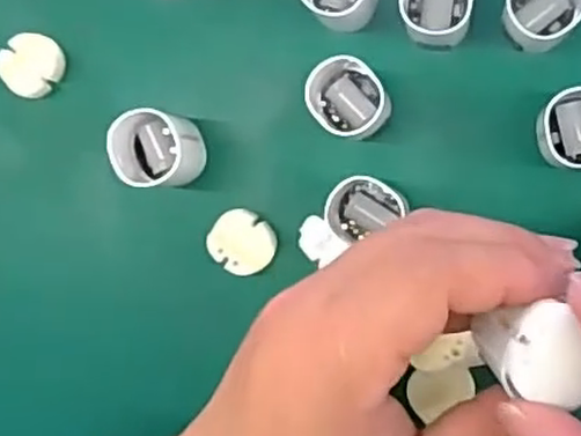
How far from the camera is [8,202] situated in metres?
0.381

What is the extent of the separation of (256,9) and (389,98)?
0.068 meters

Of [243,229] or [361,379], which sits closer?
[361,379]

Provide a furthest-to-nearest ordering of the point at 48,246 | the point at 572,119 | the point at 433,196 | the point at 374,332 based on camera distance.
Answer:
the point at 48,246, the point at 433,196, the point at 572,119, the point at 374,332

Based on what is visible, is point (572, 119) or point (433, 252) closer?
point (433, 252)

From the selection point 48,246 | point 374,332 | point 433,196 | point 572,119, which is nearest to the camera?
point 374,332

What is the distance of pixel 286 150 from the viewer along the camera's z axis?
34.9 centimetres

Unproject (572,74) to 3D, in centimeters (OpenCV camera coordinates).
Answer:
(11.6, -5.9, 32.3)

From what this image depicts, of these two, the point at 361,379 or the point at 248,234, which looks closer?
the point at 361,379

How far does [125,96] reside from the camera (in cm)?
36.4

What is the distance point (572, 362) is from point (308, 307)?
2.80 inches

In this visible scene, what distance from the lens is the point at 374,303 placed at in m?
0.204

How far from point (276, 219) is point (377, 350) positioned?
5.99 inches

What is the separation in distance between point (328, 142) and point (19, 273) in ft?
0.505

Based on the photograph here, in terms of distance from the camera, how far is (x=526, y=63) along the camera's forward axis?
1.072 feet

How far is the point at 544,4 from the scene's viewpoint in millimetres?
310

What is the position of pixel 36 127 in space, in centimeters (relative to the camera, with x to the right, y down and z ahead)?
(-11.1, -4.0, 37.3)

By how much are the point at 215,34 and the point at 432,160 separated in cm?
10.7

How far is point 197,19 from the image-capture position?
1.158ft

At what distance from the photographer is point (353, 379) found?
0.682 feet

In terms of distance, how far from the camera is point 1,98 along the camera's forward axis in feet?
1.237

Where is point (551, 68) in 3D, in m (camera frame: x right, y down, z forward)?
(0.108, -0.062, 0.325)

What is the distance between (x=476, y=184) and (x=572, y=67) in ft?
0.206
